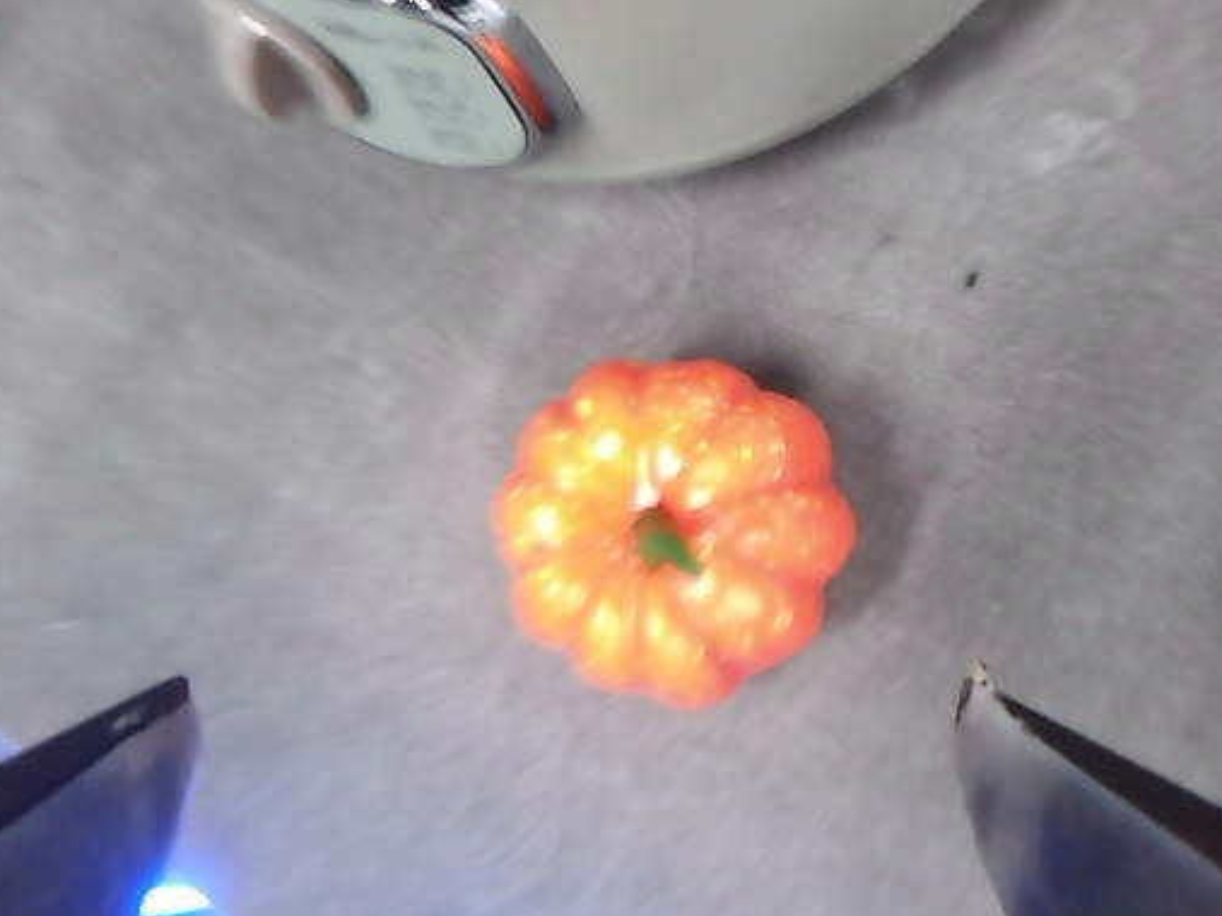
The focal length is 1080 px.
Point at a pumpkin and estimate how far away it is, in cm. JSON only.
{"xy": [676, 526], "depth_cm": 25.0}
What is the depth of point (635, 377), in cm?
26.0
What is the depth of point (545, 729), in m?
0.294
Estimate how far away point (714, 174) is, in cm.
30.5
